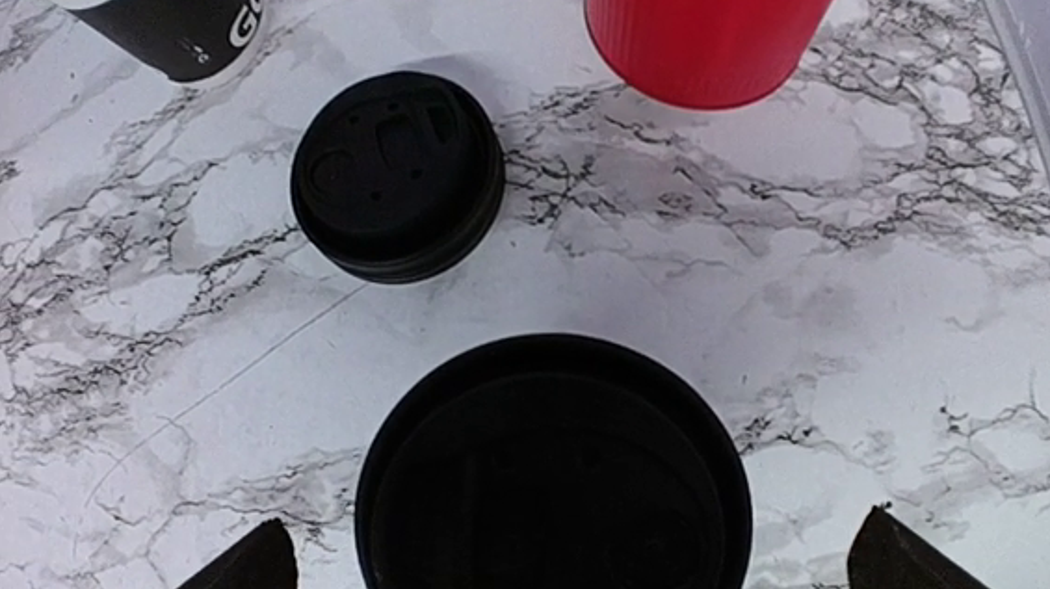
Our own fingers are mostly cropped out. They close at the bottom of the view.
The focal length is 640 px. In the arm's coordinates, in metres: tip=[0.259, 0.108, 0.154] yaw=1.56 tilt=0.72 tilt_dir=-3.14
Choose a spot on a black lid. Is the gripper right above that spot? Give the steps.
Black lid: at (400, 168)
Going straight down, the gripper lands at: (575, 537)
Error right in the image: about -0.064 m
Error up in the image: about 0.115 m
Image right, in the arm's axes = (cos(yaw), sin(yaw)) = (cos(1.56), sin(1.56)) = (0.011, 1.000)
Image up, in the arm's axes = (-sin(yaw), cos(yaw)) = (-1.000, 0.011)
Move = error right * image right + error up * image up = -0.064 * (0.011, 1.000) + 0.115 * (-1.000, 0.011) = (-0.116, -0.063) m
New position = tip + move = (0.259, 0.108) + (-0.116, -0.063) = (0.143, 0.045) m
Length of the move = sqrt((-0.116)^2 + (-0.063)^2) = 0.132 m
Lined up (within 0.02 m)? 0.132 >= 0.02, so no
